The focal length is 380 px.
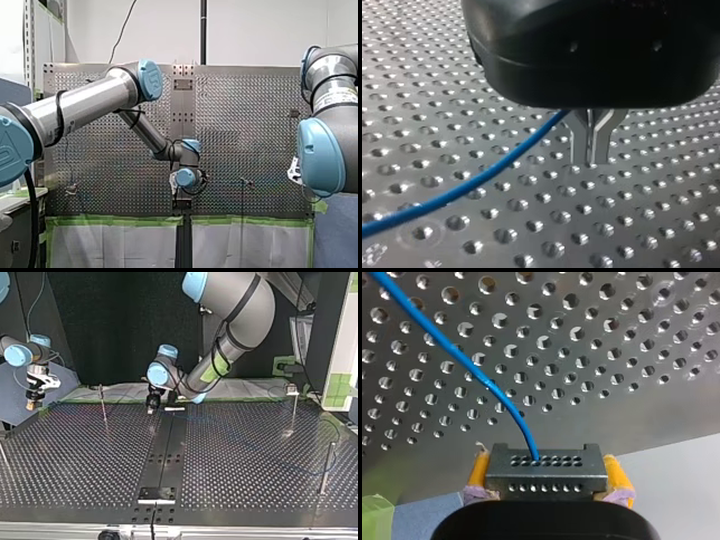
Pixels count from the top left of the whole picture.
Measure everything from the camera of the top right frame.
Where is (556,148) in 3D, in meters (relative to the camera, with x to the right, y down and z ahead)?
(0.009, 0.008, 0.222)

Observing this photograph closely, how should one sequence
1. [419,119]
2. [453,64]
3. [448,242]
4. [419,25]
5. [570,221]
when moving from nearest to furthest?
[448,242] → [570,221] → [419,119] → [453,64] → [419,25]

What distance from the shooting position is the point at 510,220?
163 mm

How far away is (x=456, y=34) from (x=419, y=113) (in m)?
0.164

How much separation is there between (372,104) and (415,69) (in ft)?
0.203

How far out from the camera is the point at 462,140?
21.2 centimetres

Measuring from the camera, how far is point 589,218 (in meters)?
0.174

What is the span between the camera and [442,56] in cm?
31.0

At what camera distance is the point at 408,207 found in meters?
0.158

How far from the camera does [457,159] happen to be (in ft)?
0.639

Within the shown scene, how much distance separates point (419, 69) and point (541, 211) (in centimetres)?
15.9

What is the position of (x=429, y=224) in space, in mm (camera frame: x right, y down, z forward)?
(-44, 36, 153)

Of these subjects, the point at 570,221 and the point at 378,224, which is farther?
the point at 570,221

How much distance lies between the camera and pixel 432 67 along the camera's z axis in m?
0.285

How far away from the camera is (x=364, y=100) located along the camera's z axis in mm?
224

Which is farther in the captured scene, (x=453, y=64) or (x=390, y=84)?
(x=453, y=64)

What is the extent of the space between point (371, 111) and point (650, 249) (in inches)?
6.38
